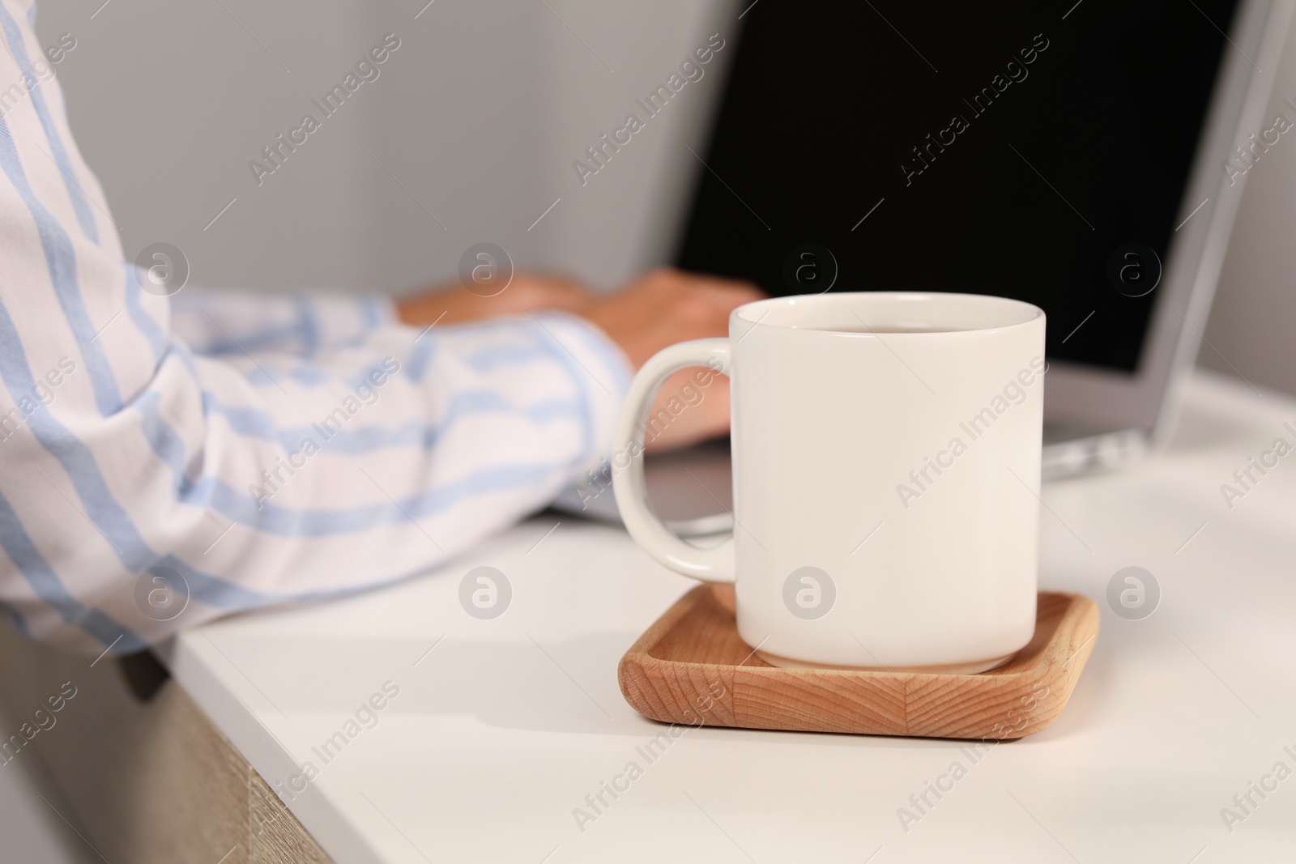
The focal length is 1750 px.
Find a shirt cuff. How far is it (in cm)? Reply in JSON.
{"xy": [593, 377], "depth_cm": 62.3}
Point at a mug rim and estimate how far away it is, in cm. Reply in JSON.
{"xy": [891, 297], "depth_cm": 48.8}
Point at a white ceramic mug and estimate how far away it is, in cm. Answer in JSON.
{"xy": [871, 475], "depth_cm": 44.2}
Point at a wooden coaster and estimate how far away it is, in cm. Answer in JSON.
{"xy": [848, 701], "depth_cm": 44.3}
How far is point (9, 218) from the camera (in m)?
0.478
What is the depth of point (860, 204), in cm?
83.6
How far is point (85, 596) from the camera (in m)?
0.512
